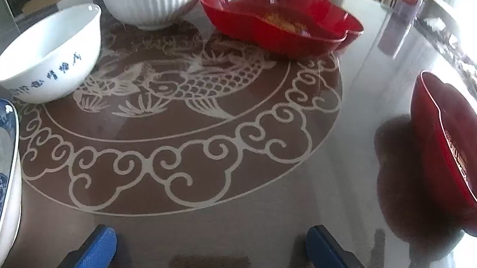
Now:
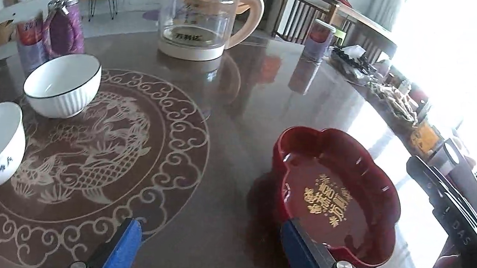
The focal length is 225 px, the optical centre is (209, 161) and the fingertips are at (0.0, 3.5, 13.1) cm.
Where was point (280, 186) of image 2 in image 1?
[433, 129]
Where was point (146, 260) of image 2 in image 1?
[293, 197]
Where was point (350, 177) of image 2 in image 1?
[465, 141]
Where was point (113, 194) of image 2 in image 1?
[233, 107]
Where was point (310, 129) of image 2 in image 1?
[436, 78]
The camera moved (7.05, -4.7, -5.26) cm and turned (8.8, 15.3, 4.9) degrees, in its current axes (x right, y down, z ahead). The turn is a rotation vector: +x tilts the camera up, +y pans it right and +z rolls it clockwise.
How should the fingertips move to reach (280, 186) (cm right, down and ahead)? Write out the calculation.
Same point in image 1: (433, 129)
Lens distortion: too large to triangulate
Depth ~ 19.9 cm
Right of the camera ~ 6.5 cm
Down from the camera ~ 2.2 cm
From the fingertips = (right, down, depth) - fingertips = (6.5, 2.2, 19.9) - (0.0, 3.5, 13.1) = (6.5, -1.3, 6.8) cm
Would the fingertips close on that exact spot? no
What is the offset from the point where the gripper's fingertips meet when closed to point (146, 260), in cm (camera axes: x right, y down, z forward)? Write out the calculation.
Same point in image 1: (293, 197)
Lens distortion: too large to triangulate
Depth ~ 17.8 cm
Right of the camera ~ -5.6 cm
Down from the camera ~ 8.7 cm
From the fingertips = (right, down, depth) - fingertips = (-5.6, 8.7, 17.8) - (0.0, 3.5, 13.1) = (-5.6, 5.2, 4.7) cm
Would the fingertips close on that exact spot? no
